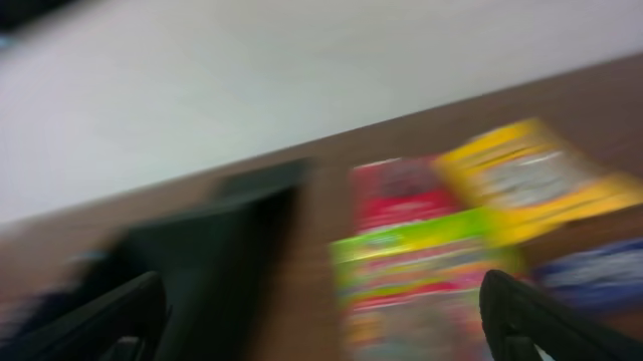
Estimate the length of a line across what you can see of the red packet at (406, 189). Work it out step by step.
True size ≈ 10.9 cm
Edge pixels: (356, 201), (441, 182)
Apparent size = √((441 − 356)² + (201 − 182)²) = 87 px
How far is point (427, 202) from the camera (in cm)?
33.7
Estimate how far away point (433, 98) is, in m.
0.57
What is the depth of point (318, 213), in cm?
43.3
